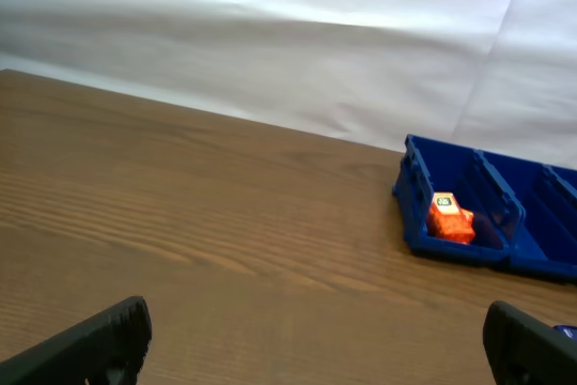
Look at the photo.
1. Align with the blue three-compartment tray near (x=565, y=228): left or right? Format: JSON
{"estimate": "right"}
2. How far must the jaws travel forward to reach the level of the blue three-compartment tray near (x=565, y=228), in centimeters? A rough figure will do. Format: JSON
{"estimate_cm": 30}
